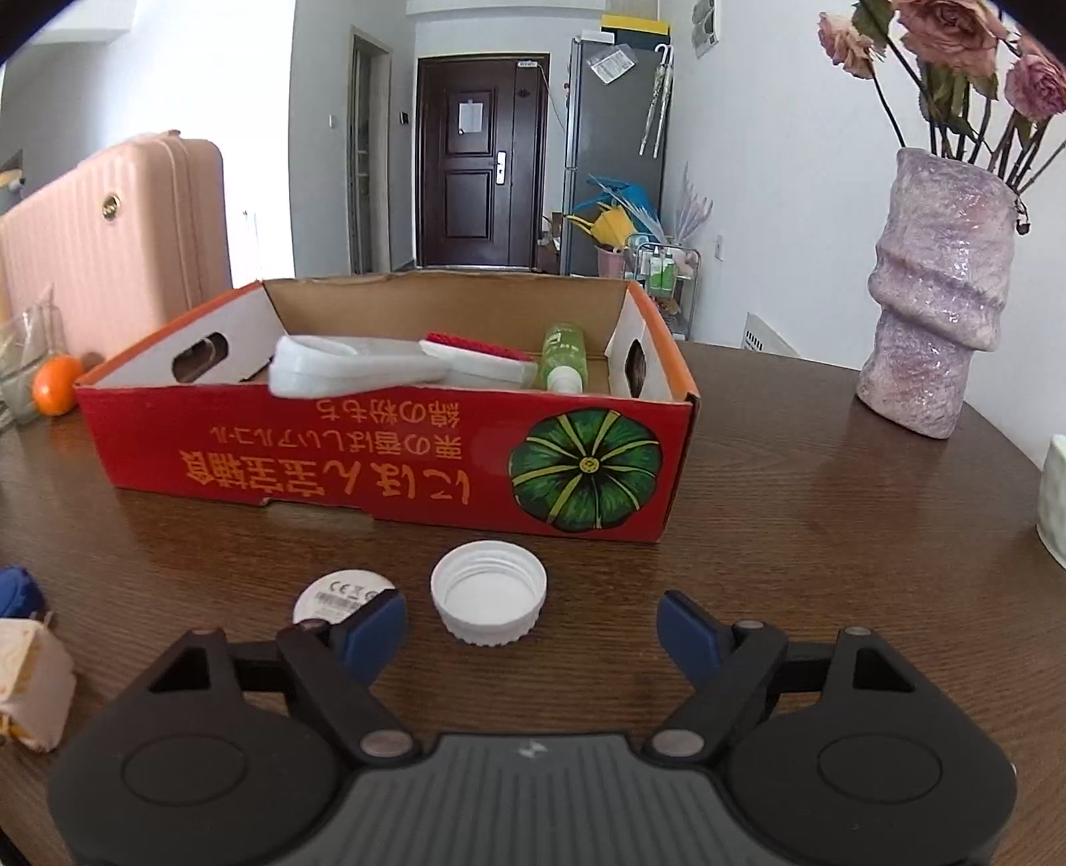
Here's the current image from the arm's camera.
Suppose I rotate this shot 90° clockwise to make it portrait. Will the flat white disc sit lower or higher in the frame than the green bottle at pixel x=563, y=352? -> Higher
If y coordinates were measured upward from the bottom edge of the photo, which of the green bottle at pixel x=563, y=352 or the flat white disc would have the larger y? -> The green bottle
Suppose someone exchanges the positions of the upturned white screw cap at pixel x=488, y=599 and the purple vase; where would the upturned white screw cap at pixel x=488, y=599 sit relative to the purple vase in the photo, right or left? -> Right
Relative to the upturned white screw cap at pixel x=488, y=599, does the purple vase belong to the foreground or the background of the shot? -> The background
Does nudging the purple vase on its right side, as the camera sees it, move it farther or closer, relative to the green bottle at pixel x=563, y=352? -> Closer
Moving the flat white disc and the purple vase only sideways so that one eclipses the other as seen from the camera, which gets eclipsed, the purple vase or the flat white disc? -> The purple vase
